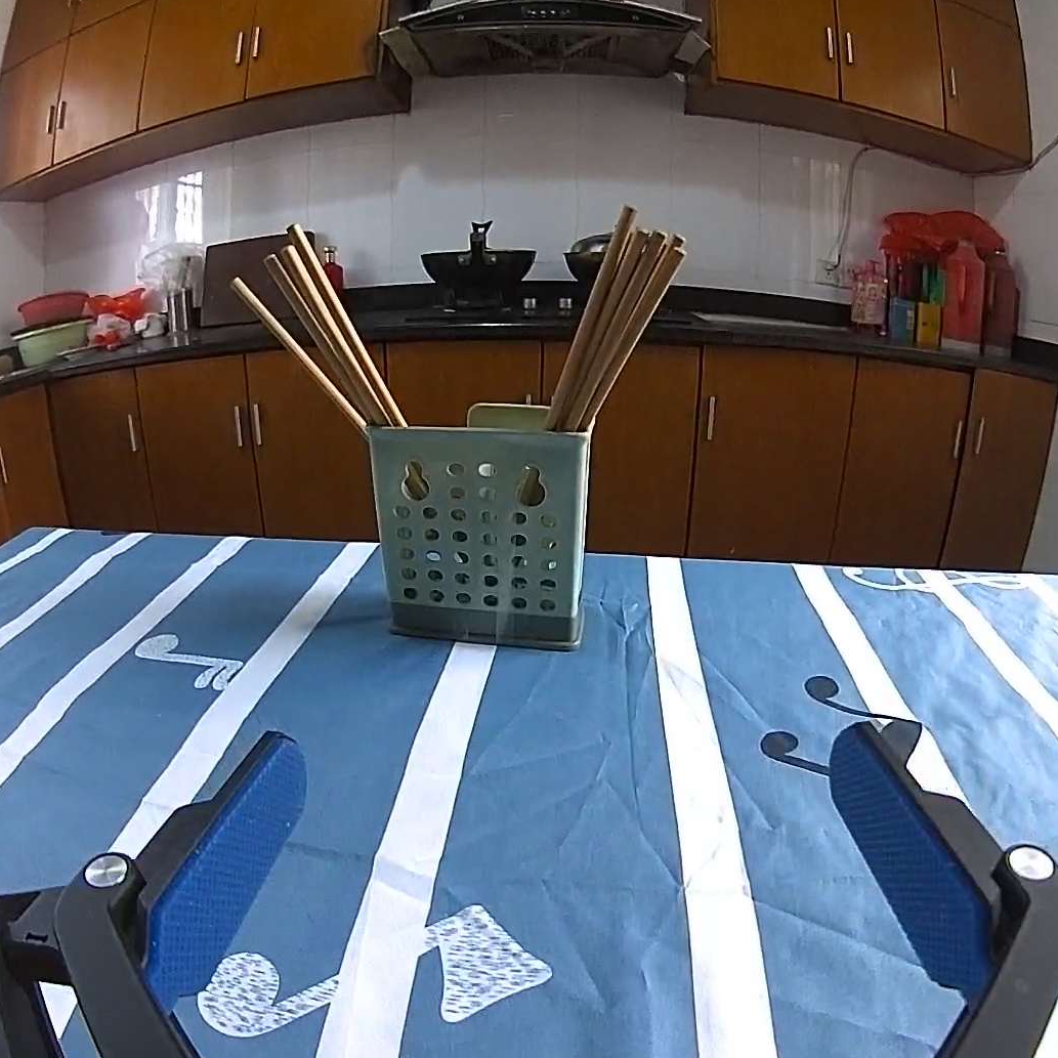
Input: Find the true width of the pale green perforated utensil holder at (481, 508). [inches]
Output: Around 5.0 in.
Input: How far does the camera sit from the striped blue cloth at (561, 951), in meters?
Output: Around 0.203 m.
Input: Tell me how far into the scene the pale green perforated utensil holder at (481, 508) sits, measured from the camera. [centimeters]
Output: Around 36.7 cm.
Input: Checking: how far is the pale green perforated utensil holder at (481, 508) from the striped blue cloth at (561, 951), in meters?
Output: Around 0.244 m.
